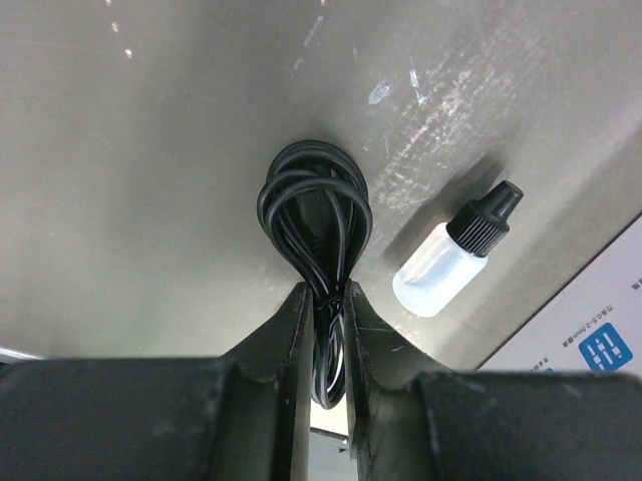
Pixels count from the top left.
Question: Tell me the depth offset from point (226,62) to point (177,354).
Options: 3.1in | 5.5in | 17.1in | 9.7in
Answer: 3.1in

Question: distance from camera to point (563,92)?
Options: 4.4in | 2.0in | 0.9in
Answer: 4.4in

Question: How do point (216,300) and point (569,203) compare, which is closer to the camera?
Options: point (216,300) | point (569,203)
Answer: point (569,203)

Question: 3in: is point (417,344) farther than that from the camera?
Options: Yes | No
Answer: Yes

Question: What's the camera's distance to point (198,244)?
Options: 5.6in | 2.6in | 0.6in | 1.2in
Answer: 5.6in

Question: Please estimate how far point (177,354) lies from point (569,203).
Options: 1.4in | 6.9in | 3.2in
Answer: 6.9in

